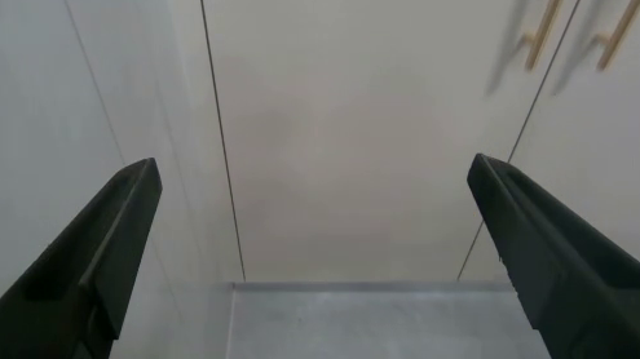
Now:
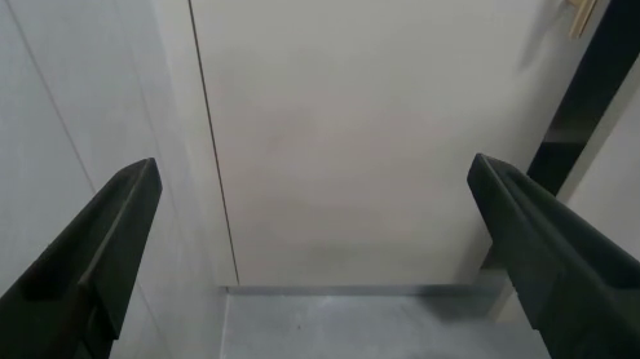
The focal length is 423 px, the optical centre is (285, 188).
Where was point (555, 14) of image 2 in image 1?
[515, 48]
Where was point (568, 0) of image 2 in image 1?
[524, 38]
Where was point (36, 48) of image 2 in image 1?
[103, 100]
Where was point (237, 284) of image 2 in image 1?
[242, 280]
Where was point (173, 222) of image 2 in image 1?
[190, 226]
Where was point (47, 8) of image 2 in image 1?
[108, 69]
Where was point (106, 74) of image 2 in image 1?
[144, 110]
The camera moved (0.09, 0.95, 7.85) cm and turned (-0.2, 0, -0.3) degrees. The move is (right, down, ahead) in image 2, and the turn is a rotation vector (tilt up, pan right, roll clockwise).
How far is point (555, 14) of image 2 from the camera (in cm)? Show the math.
Match in image 1: (515, 48)
Lens distortion: small
With the camera's turn undone = (515, 48) rotated by (0.2, 0, 0.3) degrees = (516, 48)
Shift in x = 516 - 555 = -39 px
Pixels from centre = 516 - 285 = 231 px
Depth = (focal length * move right - pixels from centre * move ahead) / shift = (423 * 0.09 - 231 * 7.85) / (-39) = (38.07 - 1813.35) / (-39) = -1775.28 / (-39) = 45.5 cm
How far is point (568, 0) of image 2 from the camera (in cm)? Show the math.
Match in image 1: (524, 38)
Lens distortion: small
With the camera's turn undone = (524, 38) rotated by (0.2, 0, 0.3) degrees = (525, 38)
Shift in x = 525 - 568 = -43 px
Pixels from centre = 525 - 285 = 240 px
Depth = (focal length * move right - pixels from centre * move ahead) / shift = (423 * 0.09 - 240 * 7.85) / (-43) = (38.07 - 1884) / (-43) = -1845.93 / (-43) = 42.9 cm
